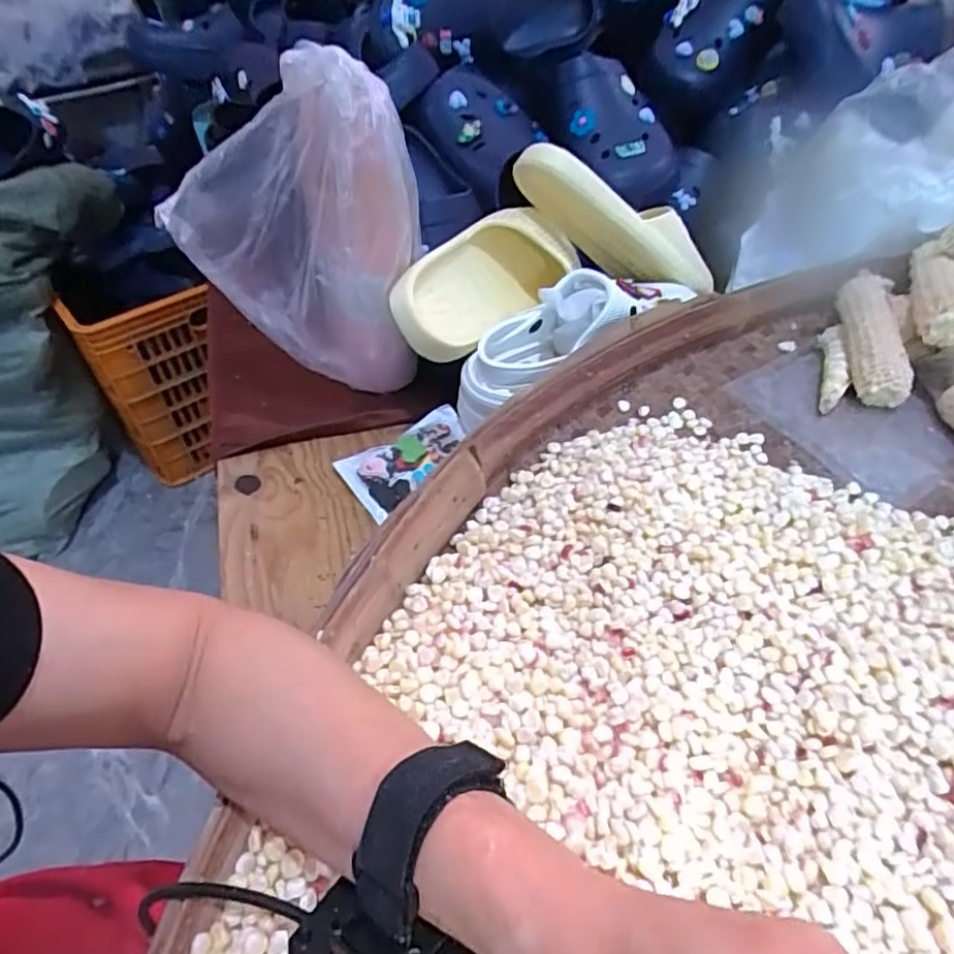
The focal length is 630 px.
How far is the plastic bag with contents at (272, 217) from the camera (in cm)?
49.8
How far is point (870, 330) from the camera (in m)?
0.49
